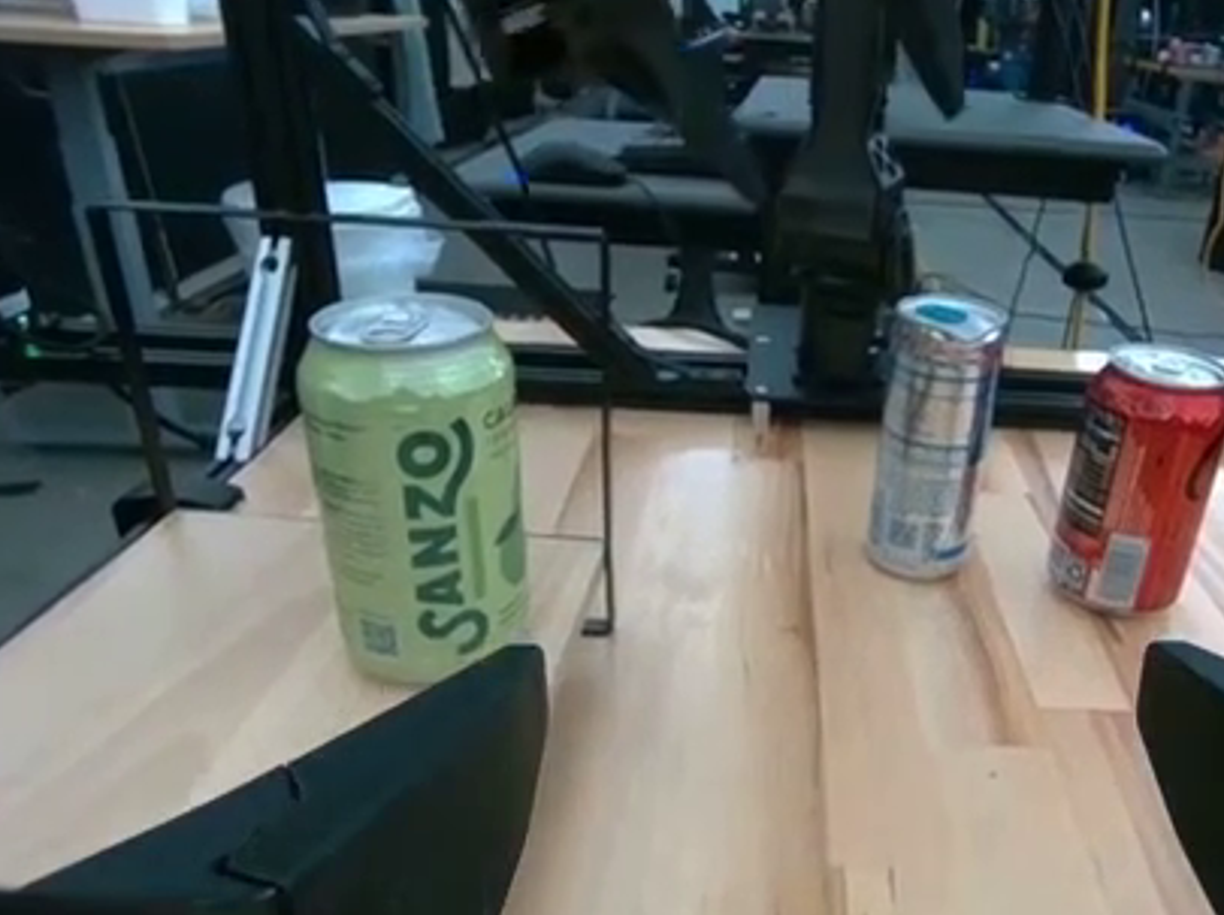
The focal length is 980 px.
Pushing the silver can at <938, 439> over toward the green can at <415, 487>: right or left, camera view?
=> left
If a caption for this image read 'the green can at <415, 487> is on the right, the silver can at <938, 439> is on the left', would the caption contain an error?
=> yes
